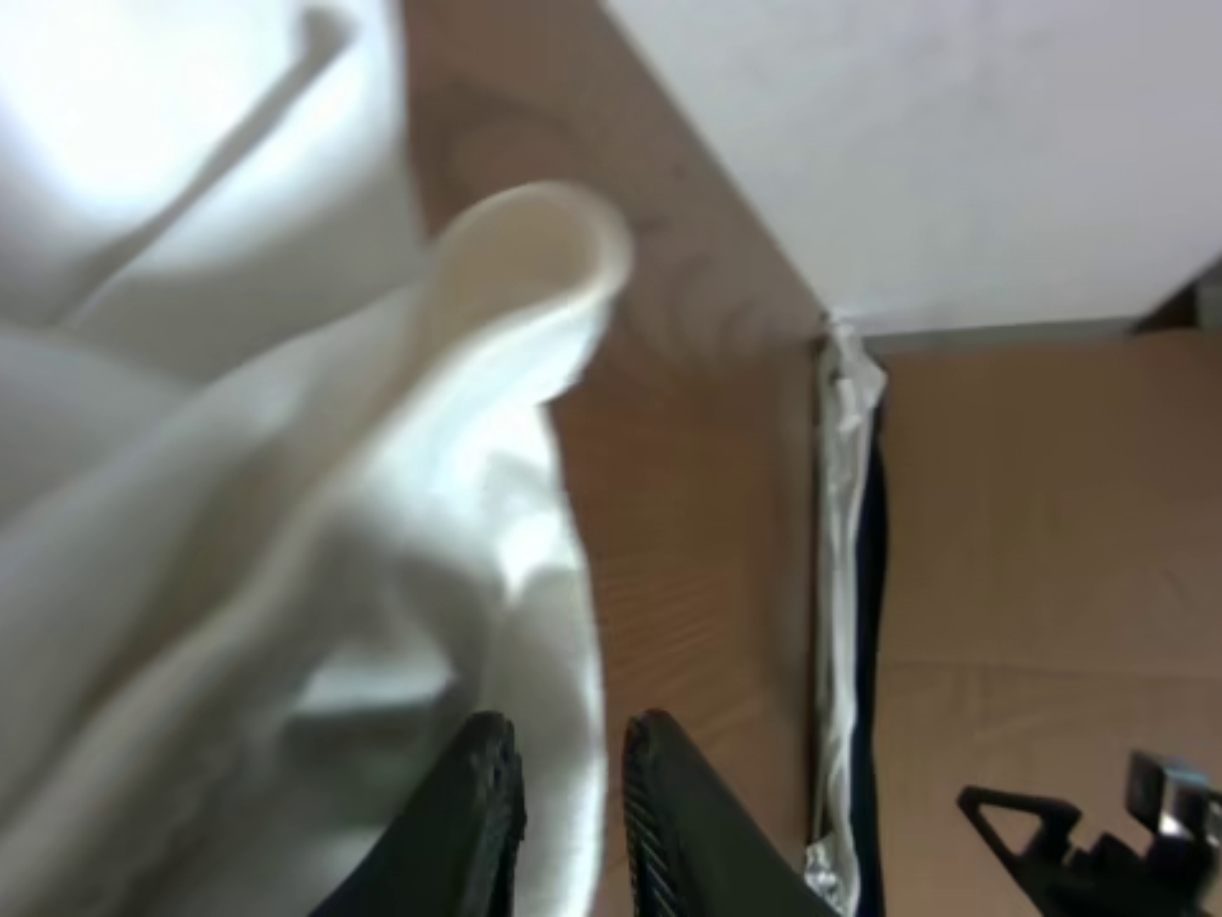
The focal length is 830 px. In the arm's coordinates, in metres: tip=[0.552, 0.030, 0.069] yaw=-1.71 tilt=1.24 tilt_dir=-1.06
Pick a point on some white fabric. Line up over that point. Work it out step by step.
White fabric: pixel (169, 559)
Spot straight below the gripper: (101, 705)
Error right in the picture ≈ -0.009 m, after correcting for the viewing angle (in raw pixels, the point is right of the landing spot)
Error up in the picture ≈ 0.022 m
Picture right, in the arm's axes = (cos(yaw), sin(yaw)) = (cos(-1.71), sin(-1.71)) = (-0.139, -0.990)
Picture up, in the arm's axes = (-sin(yaw), cos(yaw)) = (0.990, -0.139)
Move = error right * picture right + error up * picture up = -0.009 * (-0.139, -0.990) + 0.022 * (0.990, -0.139) = (0.023, 0.006) m
Goal = tip + move = (0.552, 0.030) + (0.023, 0.006) = (0.575, 0.036) m
Distance to move = sqrt(0.023^2 + 0.006^2) = 0.024 m
Lined up before the move (within 0.02 m)? 0.024 >= 0.02, so no
